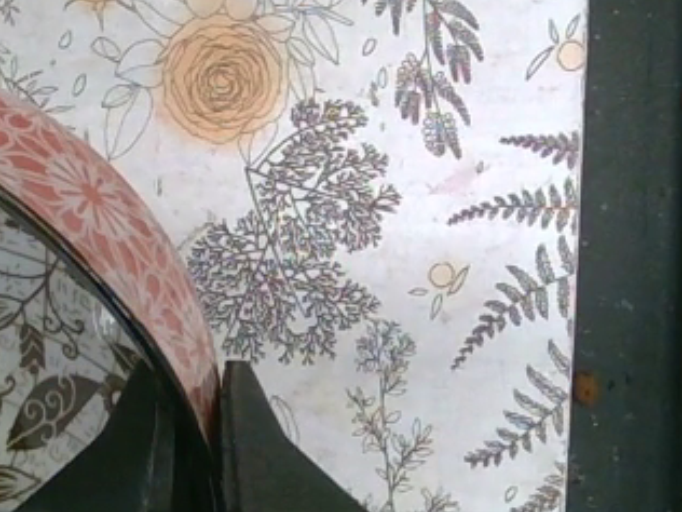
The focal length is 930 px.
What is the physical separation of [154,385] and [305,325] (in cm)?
16.4

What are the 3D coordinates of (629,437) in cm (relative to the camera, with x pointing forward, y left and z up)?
(28.0, -8.2, -5.2)

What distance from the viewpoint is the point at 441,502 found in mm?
287

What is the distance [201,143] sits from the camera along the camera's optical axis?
0.953 ft

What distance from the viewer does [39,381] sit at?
0.175 m

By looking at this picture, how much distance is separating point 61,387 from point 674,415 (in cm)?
18.2

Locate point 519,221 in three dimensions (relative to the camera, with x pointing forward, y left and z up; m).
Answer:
(0.282, -0.051, 0.010)

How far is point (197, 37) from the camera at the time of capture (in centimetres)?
29.0

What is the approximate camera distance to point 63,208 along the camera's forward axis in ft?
0.365

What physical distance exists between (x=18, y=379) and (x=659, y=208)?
0.187 m

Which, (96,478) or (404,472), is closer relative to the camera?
(96,478)

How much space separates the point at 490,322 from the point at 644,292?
43 mm

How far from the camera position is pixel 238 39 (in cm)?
28.8

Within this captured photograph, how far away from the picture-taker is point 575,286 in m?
0.281

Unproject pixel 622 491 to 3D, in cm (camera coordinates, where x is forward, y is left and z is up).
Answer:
(28.1, -8.0, -6.8)

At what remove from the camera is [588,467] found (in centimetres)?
28.2

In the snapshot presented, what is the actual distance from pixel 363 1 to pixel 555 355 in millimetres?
120

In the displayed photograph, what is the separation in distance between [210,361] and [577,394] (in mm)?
177

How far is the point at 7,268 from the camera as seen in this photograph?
16.6 centimetres

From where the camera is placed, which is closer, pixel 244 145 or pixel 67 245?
pixel 67 245

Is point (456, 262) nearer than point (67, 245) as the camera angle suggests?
No
